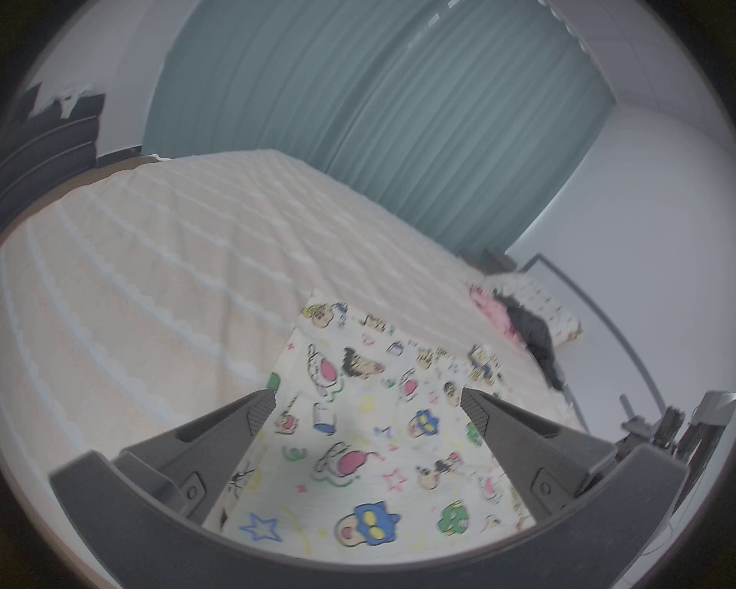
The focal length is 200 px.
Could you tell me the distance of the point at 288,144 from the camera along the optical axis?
104.2 cm

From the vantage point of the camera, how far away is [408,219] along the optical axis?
1424mm

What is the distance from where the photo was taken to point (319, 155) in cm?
110.8

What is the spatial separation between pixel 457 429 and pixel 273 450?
265 millimetres

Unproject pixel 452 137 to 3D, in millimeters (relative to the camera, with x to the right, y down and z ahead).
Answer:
(570, -1050, 1047)

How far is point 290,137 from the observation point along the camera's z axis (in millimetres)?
1015

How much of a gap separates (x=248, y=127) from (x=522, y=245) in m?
2.348

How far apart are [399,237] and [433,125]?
2.998ft

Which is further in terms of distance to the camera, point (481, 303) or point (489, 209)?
point (489, 209)

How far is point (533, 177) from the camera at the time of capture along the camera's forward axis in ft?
3.815

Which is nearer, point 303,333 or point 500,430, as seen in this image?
point 500,430

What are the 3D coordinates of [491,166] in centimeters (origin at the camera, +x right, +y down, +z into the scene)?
(90.6, -93.9, 115.1)

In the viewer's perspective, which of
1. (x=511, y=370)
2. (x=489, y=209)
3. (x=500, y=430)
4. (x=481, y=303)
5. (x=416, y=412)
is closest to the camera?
(x=500, y=430)

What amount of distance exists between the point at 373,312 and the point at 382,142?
1246mm

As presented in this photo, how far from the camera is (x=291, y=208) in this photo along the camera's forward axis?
1.570ft

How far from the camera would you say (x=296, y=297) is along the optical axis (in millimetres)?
283

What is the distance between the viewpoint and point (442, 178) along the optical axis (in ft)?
4.036

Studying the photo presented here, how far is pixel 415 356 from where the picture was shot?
0.329 metres

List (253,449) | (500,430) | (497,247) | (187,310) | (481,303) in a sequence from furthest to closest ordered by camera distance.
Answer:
(497,247), (481,303), (187,310), (253,449), (500,430)

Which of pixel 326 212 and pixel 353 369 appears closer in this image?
pixel 353 369

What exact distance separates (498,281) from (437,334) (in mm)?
1108

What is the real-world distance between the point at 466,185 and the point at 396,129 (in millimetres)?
643

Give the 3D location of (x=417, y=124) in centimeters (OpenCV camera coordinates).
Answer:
(31.7, -108.6, 100.6)
